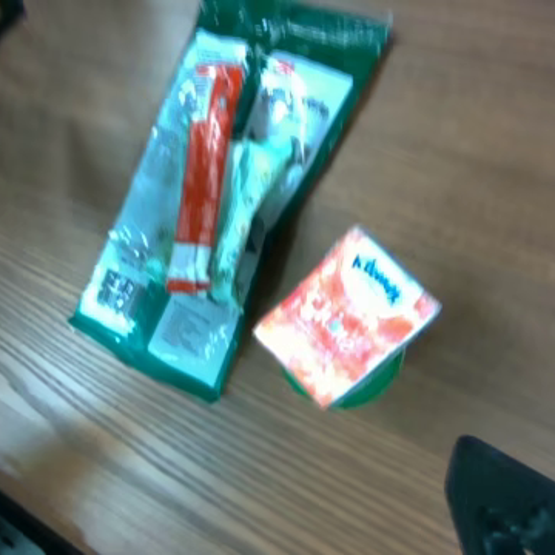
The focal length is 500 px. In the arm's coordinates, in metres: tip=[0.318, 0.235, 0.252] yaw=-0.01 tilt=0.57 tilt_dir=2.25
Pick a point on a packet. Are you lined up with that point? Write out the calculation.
Packet: at (307, 48)
Going straight down, the gripper lands at: (338, 350)
Gap right in the picture ≈ -0.037 m
Gap up in the picture ≈ 0.193 m
Picture right, in the arm's axes = (cos(yaw), sin(yaw)) = (cos(-0.01), sin(-0.01)) = (1.000, -0.010)
Picture up, in the arm's axes = (-sin(yaw), cos(yaw)) = (0.010, 1.000)
Move = gap right · picture right + gap up · picture up = -0.037 · (1.000, -0.010) + 0.193 · (0.010, 1.000) = (-0.035, 0.193) m
Goal = tip + move = (0.318, 0.235) + (-0.035, 0.193) = (0.283, 0.428) m
Length of the move = √((-0.035)² + 0.193²) = 0.196 m
Lined up (within 0.02 m)? 0.196 ≥ 0.02, so no
